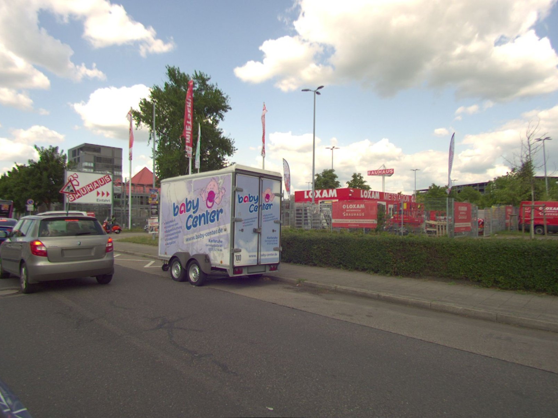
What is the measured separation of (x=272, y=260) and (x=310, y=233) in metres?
3.68

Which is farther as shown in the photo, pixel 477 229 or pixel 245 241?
pixel 477 229

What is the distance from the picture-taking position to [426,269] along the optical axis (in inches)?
336

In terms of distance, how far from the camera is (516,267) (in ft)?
23.6

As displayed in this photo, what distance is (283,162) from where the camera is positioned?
86.9ft

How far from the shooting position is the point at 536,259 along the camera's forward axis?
6.93 meters

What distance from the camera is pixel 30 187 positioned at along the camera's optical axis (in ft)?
132

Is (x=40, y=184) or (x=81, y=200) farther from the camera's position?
(x=40, y=184)

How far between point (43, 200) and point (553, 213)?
5146cm

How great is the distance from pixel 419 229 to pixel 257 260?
15.4 metres

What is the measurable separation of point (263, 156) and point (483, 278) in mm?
25803

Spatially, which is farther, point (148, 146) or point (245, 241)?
point (148, 146)

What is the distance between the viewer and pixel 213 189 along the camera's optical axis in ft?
25.5

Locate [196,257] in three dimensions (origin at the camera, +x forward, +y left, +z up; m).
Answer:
(8.05, 1.93, -1.09)

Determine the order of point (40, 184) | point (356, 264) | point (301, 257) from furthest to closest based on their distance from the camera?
1. point (40, 184)
2. point (301, 257)
3. point (356, 264)

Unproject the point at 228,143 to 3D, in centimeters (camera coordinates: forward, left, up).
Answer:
(5035, 728, 924)

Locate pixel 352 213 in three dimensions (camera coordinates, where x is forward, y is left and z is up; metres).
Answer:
(23.38, -4.89, -0.28)

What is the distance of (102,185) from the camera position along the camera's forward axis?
32952mm

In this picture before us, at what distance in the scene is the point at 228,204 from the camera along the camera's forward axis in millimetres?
7379

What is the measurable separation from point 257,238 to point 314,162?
23.9 m

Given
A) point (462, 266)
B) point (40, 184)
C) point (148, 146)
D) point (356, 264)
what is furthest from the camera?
point (148, 146)

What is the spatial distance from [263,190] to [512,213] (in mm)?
27664

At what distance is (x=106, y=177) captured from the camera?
33343 mm
